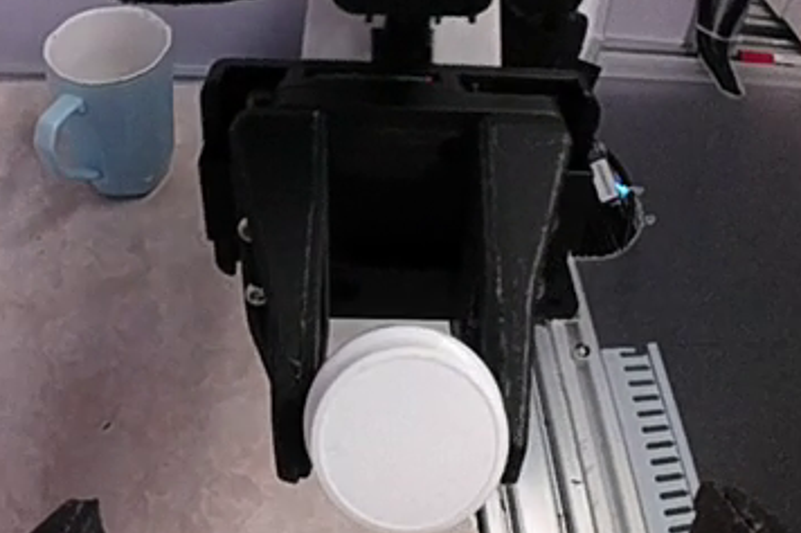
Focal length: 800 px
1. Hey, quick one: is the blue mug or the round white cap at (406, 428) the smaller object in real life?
round white cap
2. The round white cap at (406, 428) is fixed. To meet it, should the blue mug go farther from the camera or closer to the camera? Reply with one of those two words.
closer
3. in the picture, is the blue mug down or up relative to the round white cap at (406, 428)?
up
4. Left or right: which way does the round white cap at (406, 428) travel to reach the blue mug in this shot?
left
